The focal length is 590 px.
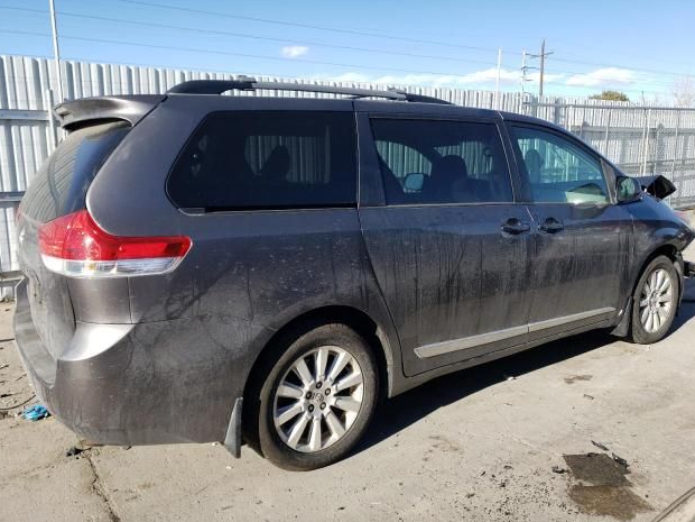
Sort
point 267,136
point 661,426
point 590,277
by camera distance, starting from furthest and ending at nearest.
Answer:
1. point 590,277
2. point 661,426
3. point 267,136

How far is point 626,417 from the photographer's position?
3.80 meters

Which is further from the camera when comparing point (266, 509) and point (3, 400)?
point (3, 400)

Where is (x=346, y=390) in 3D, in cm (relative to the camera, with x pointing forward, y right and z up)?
(324, 0, -71)

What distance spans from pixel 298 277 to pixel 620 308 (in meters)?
3.11

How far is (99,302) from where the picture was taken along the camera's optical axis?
8.10 ft

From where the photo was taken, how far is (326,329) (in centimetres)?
303

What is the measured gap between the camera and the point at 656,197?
5.54 m

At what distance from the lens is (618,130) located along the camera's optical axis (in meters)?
13.0

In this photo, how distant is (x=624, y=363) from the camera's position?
4760mm

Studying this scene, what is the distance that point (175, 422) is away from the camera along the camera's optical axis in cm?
268

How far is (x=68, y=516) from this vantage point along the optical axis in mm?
2784

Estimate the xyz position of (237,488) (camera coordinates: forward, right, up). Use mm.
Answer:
(3006, -565, -1164)

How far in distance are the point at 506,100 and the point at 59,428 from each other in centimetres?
1014

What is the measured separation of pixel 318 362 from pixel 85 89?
5539mm

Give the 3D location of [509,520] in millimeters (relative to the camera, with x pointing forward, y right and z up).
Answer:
(2735, 756, -1209)

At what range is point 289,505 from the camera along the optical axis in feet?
9.40

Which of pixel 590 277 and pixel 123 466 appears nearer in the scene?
pixel 123 466

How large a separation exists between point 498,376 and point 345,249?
2.09 metres

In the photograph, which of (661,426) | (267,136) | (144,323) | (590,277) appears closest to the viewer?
(144,323)

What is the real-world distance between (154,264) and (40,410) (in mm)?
2019

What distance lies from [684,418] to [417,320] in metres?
1.94

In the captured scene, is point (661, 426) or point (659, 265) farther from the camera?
point (659, 265)
